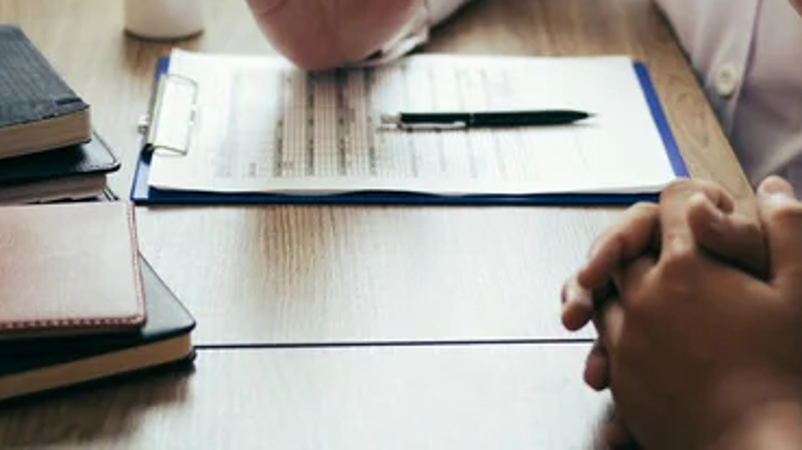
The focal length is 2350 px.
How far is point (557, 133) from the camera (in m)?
1.412
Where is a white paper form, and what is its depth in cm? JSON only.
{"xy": [368, 155], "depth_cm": 136.5}
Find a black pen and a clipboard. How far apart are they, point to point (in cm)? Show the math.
Black pen: pixel (481, 118), depth ~ 141.9 cm
Clipboard: pixel (181, 122), depth ~ 138.4 cm
Offset across the image ~ 17.5 cm
Depth offset = 141.9 - 138.4 = 3.5 cm
Straight-line distance = sqrt(offset across the image**2 + depth offset**2) = sqrt(17.5**2 + 3.5**2) = 17.8 cm
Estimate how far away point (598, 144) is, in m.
1.395
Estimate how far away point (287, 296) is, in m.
1.217
